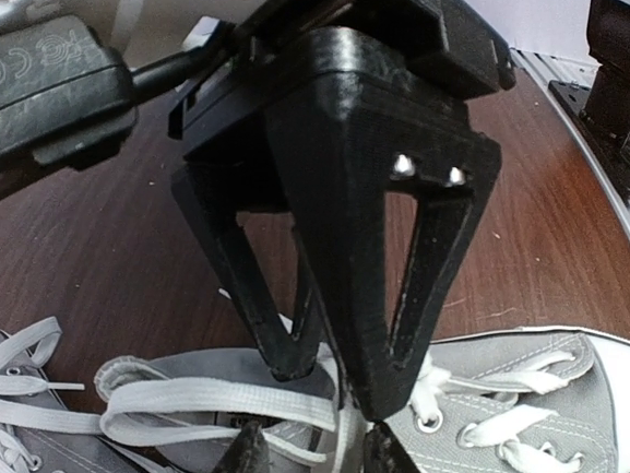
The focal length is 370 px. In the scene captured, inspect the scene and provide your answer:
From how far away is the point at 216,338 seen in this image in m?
0.19

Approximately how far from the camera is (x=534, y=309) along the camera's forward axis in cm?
18.5

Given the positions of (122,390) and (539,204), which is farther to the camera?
(539,204)

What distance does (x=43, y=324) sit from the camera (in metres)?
0.15

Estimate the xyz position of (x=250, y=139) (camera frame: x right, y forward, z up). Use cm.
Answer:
(-1.6, 8.8, 2.4)

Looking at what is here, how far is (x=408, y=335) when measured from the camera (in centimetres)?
8.9

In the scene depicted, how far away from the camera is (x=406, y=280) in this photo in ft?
0.31

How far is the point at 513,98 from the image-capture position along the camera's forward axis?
34.2cm

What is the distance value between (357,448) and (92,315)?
19.6cm

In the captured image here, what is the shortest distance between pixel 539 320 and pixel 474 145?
0.498ft

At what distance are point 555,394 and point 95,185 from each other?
1.204 feet

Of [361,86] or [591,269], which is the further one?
[591,269]

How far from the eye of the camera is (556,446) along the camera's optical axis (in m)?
0.10

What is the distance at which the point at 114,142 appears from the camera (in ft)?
0.21

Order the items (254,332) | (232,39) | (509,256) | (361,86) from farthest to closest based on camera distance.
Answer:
(509,256) → (254,332) → (232,39) → (361,86)

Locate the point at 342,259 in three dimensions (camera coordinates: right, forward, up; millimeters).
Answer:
(5, 67, -4)

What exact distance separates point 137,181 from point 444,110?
286 millimetres

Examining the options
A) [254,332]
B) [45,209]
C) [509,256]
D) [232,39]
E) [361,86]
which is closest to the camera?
[361,86]

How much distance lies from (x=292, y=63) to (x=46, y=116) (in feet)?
0.14

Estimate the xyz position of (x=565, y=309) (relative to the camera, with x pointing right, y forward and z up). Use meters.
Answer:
(0.150, 0.182, -0.043)

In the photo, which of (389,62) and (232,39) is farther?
(232,39)

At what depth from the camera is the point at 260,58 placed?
73 mm

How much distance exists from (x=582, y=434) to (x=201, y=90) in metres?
0.17
